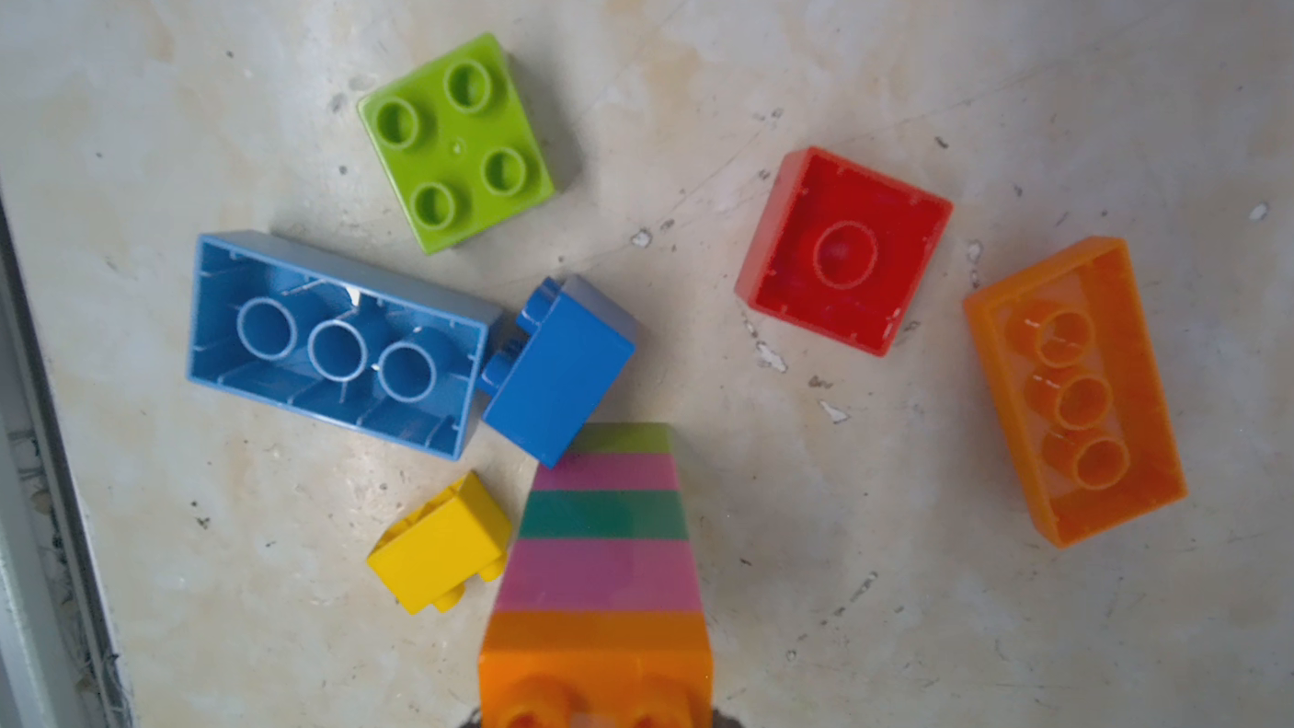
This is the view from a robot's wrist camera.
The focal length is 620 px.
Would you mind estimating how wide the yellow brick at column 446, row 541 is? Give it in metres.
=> About 0.021 metres.
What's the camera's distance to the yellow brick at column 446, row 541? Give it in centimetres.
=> About 15.8 centimetres.
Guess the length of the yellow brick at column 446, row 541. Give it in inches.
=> About 1.3 inches.
